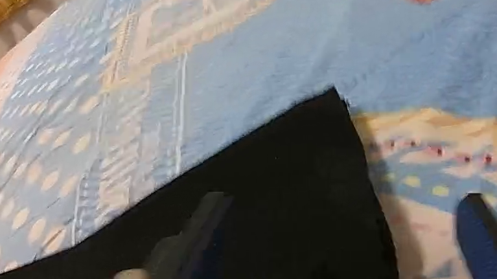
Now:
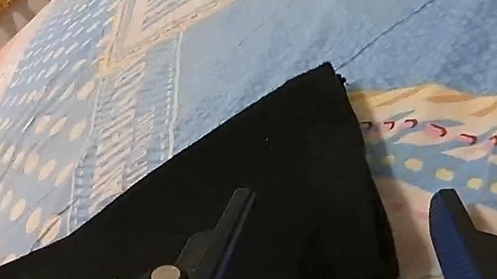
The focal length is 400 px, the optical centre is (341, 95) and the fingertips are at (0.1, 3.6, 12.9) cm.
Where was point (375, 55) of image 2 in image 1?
[377, 80]
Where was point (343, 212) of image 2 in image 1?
[347, 223]
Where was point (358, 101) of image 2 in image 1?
[360, 124]
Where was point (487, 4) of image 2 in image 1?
[482, 34]
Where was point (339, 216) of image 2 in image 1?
[344, 227]
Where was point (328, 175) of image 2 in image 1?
[333, 190]
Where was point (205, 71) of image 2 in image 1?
[211, 91]
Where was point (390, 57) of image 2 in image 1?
[391, 83]
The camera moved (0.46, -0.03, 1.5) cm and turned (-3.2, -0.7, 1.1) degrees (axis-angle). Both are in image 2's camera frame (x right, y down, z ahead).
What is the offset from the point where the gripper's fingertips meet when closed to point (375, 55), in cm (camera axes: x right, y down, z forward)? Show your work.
Match in image 1: (377, 80)
Lens distortion: small
Corrected for the turn = (377, 80) rotated by (3.2, 0.7, -1.1) degrees = (382, 57)
Parallax in x = 382 - 375 = 7 px, too small to triangulate
Depth by eye: about 21.5 cm
Right of the camera = (x - centre x) * depth / focal length = (375 - 341) * 21.5 / 400 = 1.8 cm
Down from the camera = (y - centre y) * depth / focal length = (55 - 95) * 21.5 / 400 = -2.1 cm
Offset = (right, down, depth) - fingertips = (1.8, -2.1, 21.5) - (0.1, 3.6, 12.9) = (1.7, -5.7, 8.6) cm
Between the fingers? no
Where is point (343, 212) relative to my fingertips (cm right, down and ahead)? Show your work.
Match in image 1: (347, 223)
Lens distortion: small
Corrected for the turn = (347, 223) rotated by (3.2, 0.7, -1.1) degrees = (354, 199)
Parallax in y = 199 - 212 = -13 px
Pixels from centre = 199 - 95 = 104 px
Depth = (focal length * move down - pixels from centre * move ahead) / parallax = (400 * (-0.03) - 104 * 1.5) / (-13) = (-12 - 156) / (-13) = -168 / (-13) = 12.9 cm
Right of the camera = (x - centre x) * depth / focal length = (343 - 341) * 12.9 / 400 = 0.1 cm
Down from the camera = (y - centre y) * depth / focal length = (212 - 95) * 12.9 / 400 = 3.8 cm
Offset = (right, down, depth) - fingertips = (0.1, 3.8, 12.9) - (0.1, 3.6, 12.9) = (0.0, 0.2, 0.0) cm
Between the fingers? yes
